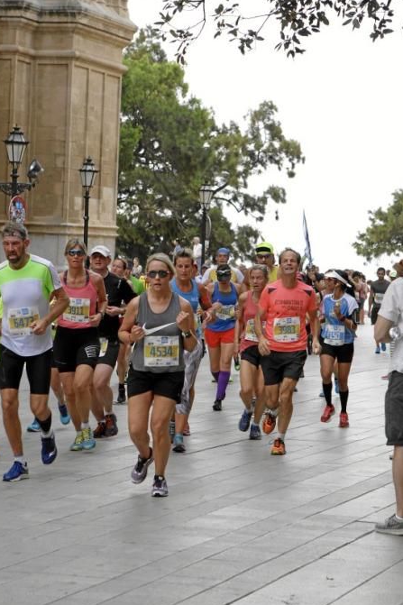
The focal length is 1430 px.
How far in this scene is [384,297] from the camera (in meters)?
8.88

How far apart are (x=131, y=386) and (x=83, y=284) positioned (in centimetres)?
282

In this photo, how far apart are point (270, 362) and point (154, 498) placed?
10.5 ft

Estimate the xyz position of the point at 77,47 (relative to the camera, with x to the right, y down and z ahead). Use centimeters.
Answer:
(-327, -671, 3750)

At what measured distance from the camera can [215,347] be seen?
17018mm

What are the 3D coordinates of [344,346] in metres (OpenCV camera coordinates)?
(1.55, 0.48, 15.47)

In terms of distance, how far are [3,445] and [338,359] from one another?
4.45m

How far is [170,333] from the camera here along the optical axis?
34.2 ft

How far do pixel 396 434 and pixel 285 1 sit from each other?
7.45 meters

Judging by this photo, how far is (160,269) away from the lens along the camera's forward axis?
10.3m

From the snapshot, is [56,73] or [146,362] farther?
[56,73]

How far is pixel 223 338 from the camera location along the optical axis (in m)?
16.9

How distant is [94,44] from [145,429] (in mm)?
28983

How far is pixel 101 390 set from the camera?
13.4 m

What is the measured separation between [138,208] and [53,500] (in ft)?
193

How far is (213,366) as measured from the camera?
17.3 meters

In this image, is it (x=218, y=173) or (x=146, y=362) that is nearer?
(x=146, y=362)

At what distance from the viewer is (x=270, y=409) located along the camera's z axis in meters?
13.5

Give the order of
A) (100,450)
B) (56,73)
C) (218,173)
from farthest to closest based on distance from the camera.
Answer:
(218,173) > (56,73) > (100,450)

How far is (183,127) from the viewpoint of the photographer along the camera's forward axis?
228 ft

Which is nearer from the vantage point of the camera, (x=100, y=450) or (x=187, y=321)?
(x=187, y=321)

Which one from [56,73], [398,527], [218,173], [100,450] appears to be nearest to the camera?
[398,527]

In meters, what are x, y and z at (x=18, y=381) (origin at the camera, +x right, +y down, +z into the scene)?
(-1.40, 0.61, 10.88)
